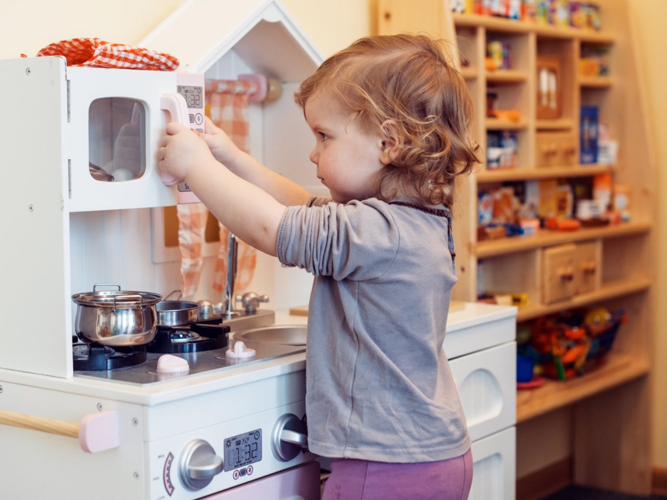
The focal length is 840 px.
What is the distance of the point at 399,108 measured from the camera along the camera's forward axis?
1178 mm

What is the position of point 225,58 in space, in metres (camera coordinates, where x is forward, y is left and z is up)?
(1.82, 0.23, 0.41)

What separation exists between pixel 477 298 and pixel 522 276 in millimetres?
154

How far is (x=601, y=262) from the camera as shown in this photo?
287cm

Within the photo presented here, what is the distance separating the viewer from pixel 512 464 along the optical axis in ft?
6.09

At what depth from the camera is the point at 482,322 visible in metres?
1.74

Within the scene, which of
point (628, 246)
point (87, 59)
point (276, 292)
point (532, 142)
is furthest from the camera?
point (628, 246)

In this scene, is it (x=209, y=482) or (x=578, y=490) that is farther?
(x=578, y=490)

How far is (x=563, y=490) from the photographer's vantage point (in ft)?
10.1

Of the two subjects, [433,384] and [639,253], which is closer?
[433,384]

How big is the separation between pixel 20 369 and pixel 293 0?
117 cm

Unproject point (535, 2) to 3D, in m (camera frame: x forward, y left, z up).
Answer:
(2.61, -0.62, 0.77)

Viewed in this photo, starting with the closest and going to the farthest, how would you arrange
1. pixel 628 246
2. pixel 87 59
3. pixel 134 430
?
pixel 134 430 → pixel 87 59 → pixel 628 246

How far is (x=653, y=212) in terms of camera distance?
9.56 ft

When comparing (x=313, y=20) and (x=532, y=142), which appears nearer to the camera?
(x=313, y=20)

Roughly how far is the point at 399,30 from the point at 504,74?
371mm

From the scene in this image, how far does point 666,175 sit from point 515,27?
92 cm

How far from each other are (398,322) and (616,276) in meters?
2.08

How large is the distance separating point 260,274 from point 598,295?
4.16 feet

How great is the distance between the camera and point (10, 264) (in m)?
1.23

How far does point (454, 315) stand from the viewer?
173 centimetres

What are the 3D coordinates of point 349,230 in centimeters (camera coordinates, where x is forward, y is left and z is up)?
(112, -2, 3)

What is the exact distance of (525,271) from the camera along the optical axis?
2.51 m
